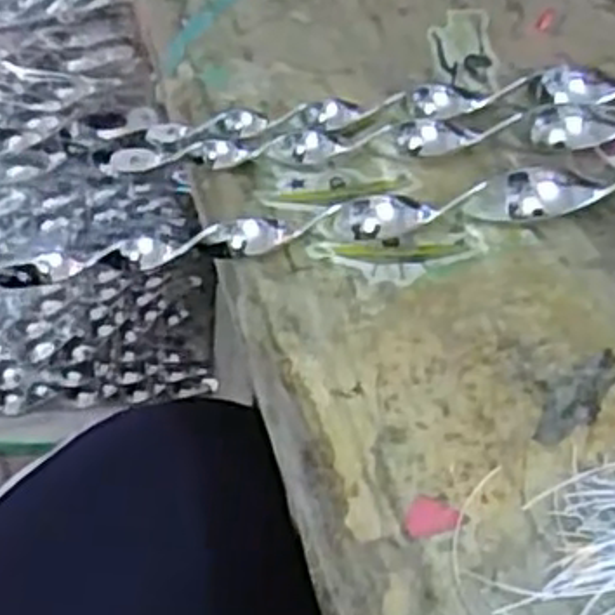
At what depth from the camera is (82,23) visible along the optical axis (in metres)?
0.975

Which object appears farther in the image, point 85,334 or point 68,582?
point 85,334

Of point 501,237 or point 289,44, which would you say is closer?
point 501,237

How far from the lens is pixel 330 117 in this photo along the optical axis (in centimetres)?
43.3

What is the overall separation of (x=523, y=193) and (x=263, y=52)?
0.144 m

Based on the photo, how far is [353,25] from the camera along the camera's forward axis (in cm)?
48.8

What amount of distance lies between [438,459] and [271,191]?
136 millimetres

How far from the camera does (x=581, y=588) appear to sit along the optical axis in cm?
31.2

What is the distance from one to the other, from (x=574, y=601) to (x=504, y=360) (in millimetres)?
90

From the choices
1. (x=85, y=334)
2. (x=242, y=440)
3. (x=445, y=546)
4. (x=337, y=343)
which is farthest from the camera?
(x=85, y=334)

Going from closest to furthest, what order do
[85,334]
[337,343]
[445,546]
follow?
[445,546], [337,343], [85,334]

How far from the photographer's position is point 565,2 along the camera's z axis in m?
0.503

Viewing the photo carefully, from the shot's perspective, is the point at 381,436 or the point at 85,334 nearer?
the point at 381,436

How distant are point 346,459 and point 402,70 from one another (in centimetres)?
20.0

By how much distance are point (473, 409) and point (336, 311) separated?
6.2 centimetres

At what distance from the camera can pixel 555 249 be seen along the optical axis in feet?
1.314

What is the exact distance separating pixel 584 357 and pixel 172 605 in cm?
21.6

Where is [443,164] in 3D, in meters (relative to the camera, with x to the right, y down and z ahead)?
(0.056, -0.059, 0.429)

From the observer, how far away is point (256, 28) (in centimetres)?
48.1

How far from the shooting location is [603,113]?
43.1cm

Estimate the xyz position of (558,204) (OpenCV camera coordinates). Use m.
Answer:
(0.097, -0.040, 0.403)

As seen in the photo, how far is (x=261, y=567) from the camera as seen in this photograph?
1.524 feet

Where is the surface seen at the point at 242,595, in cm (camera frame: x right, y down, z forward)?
(-2.9, 12.6, 46.7)
